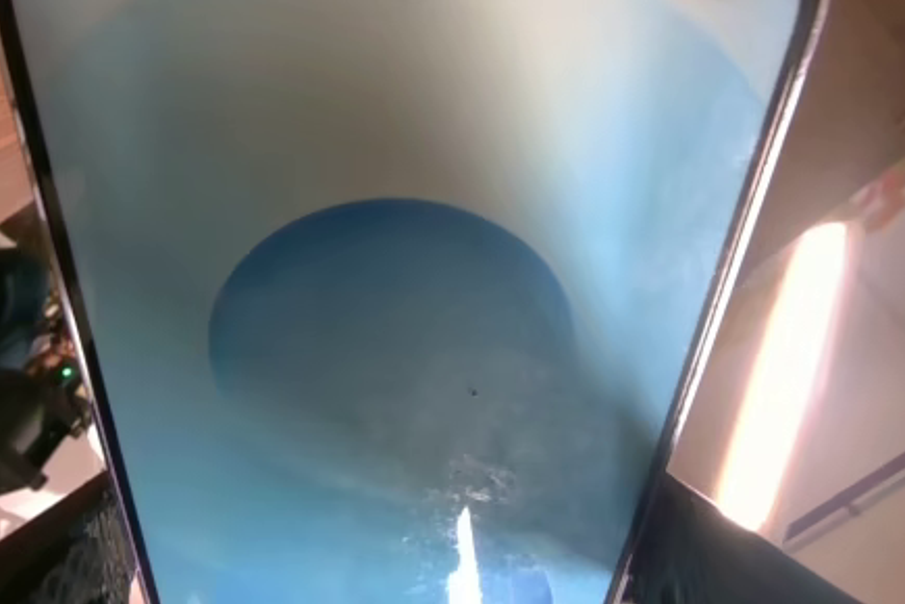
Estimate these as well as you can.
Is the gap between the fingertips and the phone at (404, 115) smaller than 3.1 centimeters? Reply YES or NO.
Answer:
NO
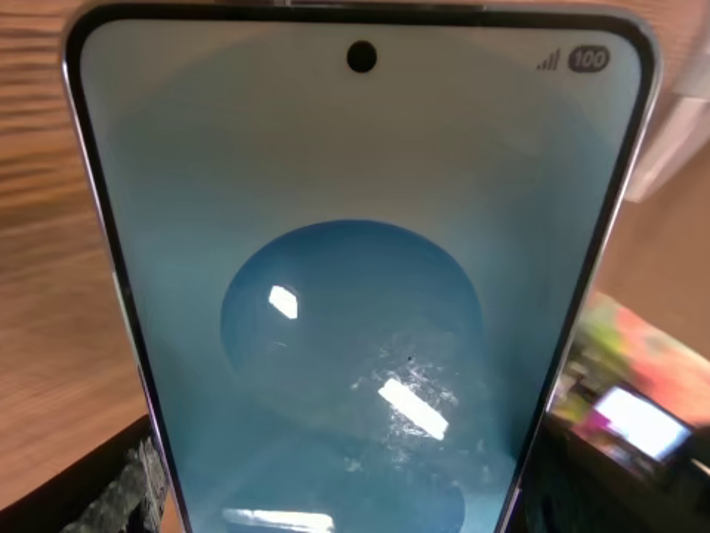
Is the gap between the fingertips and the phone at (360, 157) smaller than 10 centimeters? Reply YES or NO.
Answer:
YES
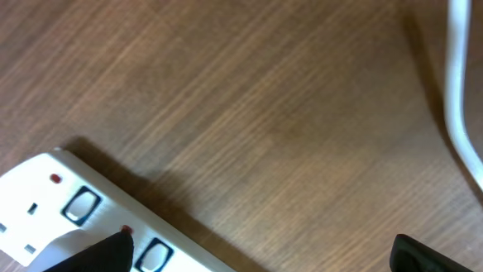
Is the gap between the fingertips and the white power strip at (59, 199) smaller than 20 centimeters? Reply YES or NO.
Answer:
YES
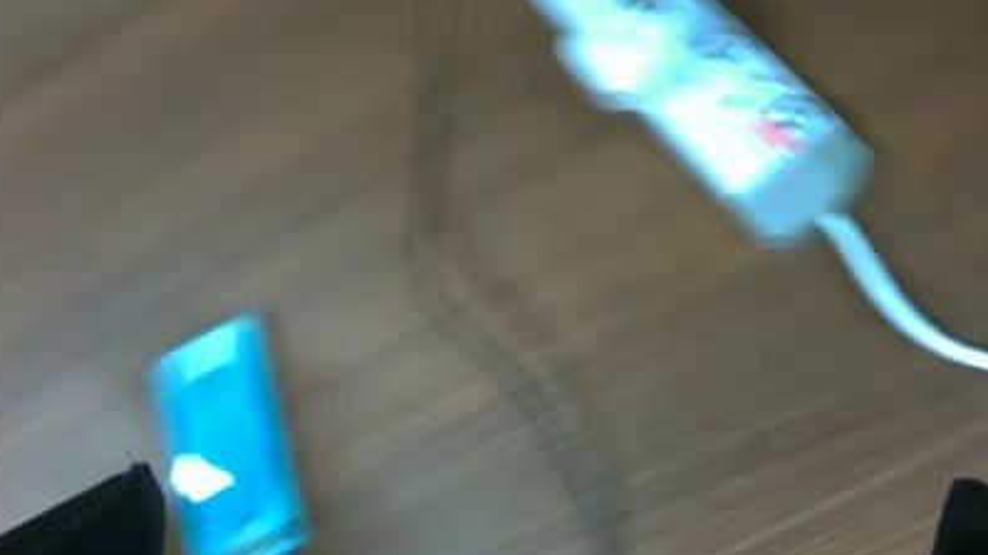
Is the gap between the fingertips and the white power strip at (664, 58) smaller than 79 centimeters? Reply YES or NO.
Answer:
YES
